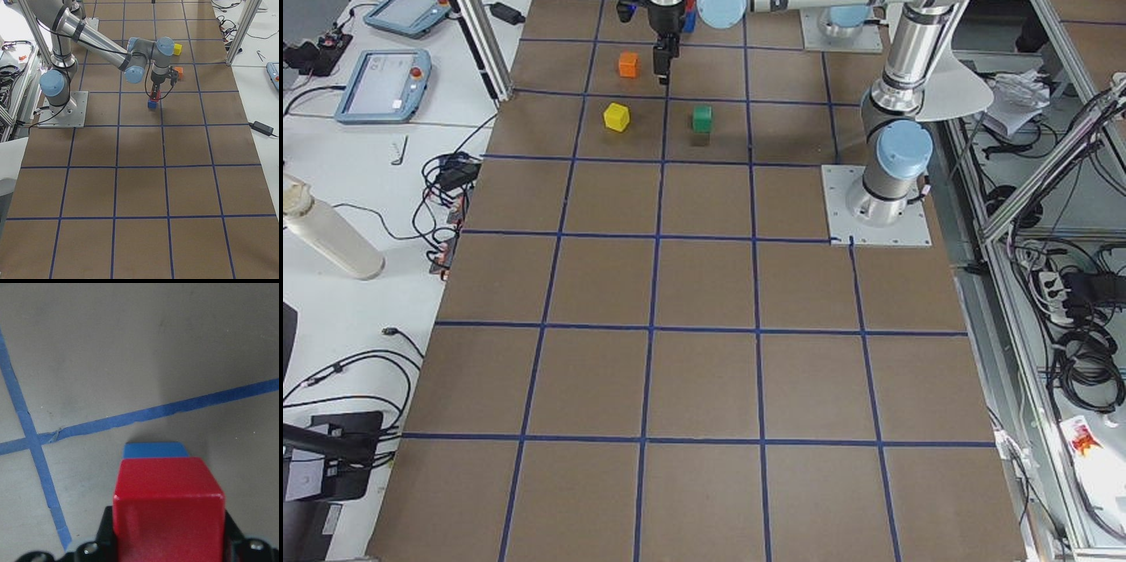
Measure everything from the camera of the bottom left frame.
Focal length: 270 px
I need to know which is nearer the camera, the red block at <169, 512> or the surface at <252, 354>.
The red block at <169, 512> sits closer.

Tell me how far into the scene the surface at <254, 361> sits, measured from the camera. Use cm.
Its depth is about 21.1 centimetres.

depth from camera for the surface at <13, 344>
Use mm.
207 millimetres or so.

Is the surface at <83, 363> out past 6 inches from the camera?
Yep

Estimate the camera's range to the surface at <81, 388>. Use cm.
21.5 centimetres or so.

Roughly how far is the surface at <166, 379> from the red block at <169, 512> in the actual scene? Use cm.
12.3 centimetres or so.

